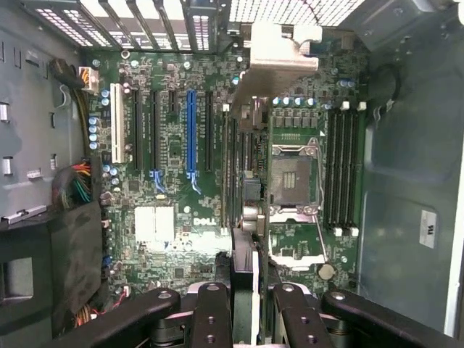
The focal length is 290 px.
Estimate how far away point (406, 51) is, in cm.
26.5
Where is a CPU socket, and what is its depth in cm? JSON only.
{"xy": [295, 184], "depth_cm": 34.1}
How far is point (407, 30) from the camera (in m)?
0.232
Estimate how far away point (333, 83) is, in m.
0.334
